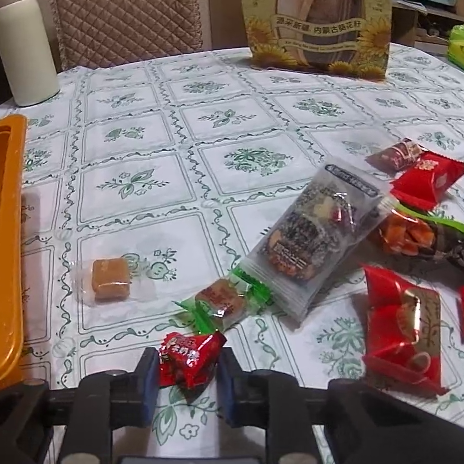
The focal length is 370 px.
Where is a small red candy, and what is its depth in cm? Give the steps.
Position in the image: (190, 355)
Edges: (192, 335), (192, 391)
Size in pixels = 391 − 335 = 56 px
Physical size ≈ 2.4 cm
Distance = focal length × physical size ÷ size in pixels = 370 × 2.4 ÷ 56 = 15.9 cm
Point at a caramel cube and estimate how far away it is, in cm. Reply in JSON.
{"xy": [109, 274], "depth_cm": 20.3}
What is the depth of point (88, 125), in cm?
35.9
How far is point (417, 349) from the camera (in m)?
0.139
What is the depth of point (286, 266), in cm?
17.9
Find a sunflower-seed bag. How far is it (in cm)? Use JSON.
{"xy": [317, 4], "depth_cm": 34.7}
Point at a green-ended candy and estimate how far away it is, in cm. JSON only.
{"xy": [224, 302], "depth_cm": 18.1}
